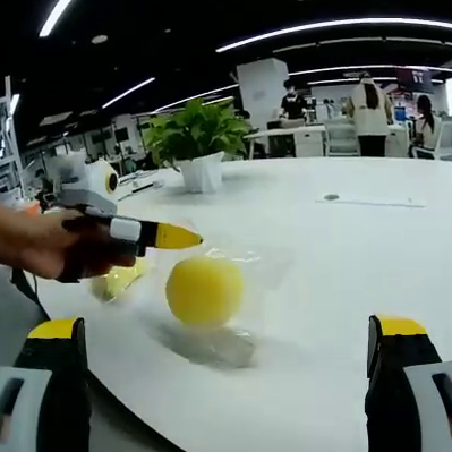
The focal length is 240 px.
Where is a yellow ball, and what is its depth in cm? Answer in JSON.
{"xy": [204, 290], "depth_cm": 24.0}
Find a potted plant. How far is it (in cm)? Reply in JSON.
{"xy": [196, 135], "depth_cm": 66.9}
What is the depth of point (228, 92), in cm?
545.9
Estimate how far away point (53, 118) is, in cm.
444.2
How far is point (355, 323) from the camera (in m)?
0.22
